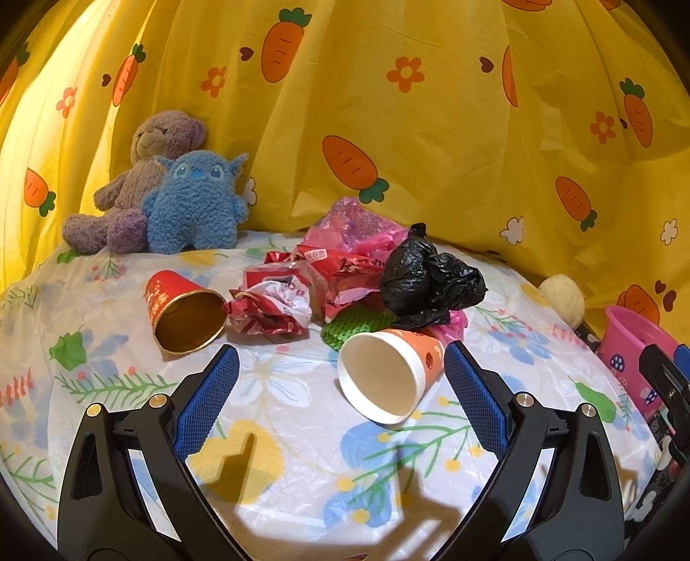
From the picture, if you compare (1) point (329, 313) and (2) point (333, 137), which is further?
(2) point (333, 137)

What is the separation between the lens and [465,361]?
89mm

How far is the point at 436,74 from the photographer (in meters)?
0.357

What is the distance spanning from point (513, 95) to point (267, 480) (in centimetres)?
60.1

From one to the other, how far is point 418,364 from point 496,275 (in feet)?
1.232

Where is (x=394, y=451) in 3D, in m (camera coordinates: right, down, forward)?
(0.038, 0.128, 0.157)

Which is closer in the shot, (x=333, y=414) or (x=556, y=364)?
(x=333, y=414)

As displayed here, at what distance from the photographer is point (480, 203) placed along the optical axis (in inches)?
17.17

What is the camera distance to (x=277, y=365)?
226 mm

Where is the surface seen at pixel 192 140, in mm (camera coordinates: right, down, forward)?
(-350, -315, 485)

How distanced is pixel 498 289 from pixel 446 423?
30.5 cm

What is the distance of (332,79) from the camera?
40.8 cm

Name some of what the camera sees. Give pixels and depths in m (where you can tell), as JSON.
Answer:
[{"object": "orange paper cup", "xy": [390, 373], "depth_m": 0.175}, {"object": "pink bucket", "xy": [638, 345]}]

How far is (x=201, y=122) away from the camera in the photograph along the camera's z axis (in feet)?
1.606

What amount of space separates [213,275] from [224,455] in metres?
0.268

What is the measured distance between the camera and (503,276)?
44.2 cm

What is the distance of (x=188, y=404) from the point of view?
0.218 feet

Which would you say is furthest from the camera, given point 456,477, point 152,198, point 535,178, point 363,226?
point 535,178
